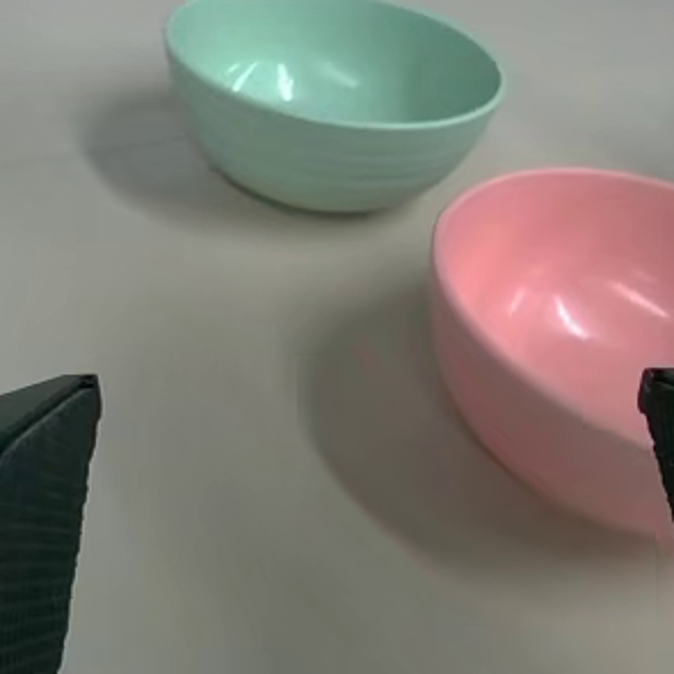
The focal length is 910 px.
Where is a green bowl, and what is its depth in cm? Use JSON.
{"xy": [373, 126], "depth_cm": 29.4}
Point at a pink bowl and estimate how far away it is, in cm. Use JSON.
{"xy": [576, 279], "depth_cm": 29.4}
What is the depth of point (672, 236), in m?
0.290
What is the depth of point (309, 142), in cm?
30.5
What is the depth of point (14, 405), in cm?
8.9
